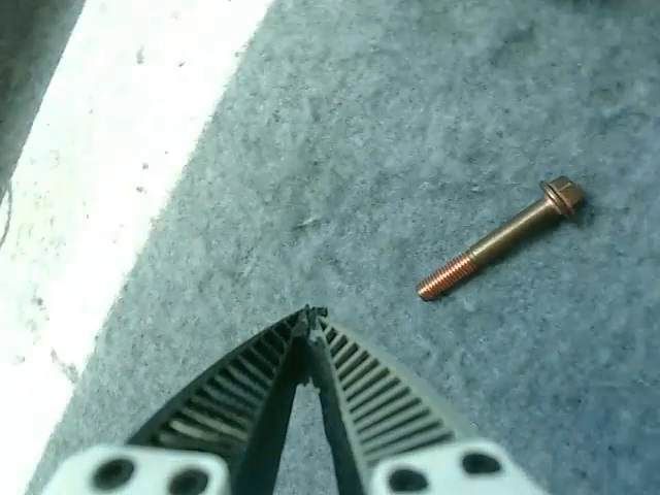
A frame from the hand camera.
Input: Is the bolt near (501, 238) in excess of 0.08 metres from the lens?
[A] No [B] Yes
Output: B
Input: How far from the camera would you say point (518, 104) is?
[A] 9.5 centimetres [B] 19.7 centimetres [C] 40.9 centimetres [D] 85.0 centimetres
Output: B
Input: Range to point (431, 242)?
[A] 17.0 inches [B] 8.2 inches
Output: B
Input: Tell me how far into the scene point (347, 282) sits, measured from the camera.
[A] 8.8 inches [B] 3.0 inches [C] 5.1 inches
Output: A
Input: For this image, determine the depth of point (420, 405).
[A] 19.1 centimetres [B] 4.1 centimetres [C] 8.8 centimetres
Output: C
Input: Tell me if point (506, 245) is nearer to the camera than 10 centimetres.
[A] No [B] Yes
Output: A
